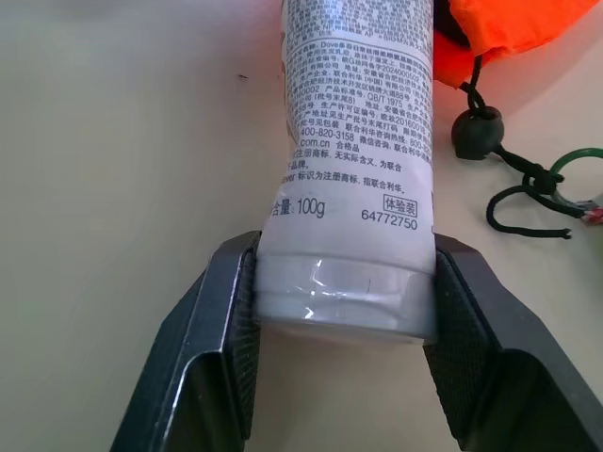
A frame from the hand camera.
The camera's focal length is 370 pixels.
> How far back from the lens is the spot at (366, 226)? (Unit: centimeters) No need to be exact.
7
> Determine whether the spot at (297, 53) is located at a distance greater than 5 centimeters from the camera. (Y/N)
Y.
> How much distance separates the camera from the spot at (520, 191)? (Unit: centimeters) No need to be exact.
13
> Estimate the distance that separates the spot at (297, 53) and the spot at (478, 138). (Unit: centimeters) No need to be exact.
7
